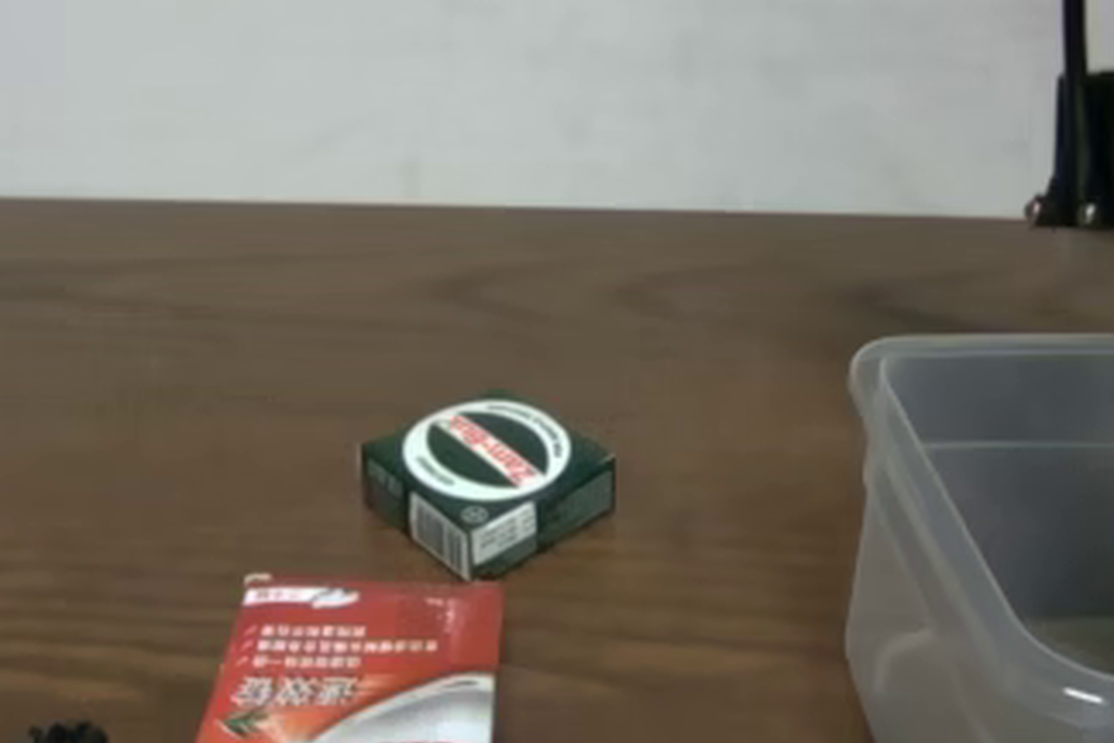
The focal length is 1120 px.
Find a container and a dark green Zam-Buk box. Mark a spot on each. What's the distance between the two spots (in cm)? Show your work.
Container: pixel (1033, 514), depth ≈ 34.4 cm
Dark green Zam-Buk box: pixel (483, 479), depth ≈ 36.2 cm
Gap across the image ≈ 17.2 cm
Depth gap = 36.2 - 34.4 = 1.8 cm
Total distance = √(gap across the image² + depth gap²) = √(17.2² + 1.8²) = 17.3 cm
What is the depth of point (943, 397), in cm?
31.6
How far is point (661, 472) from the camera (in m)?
0.42
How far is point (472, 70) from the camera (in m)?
0.58
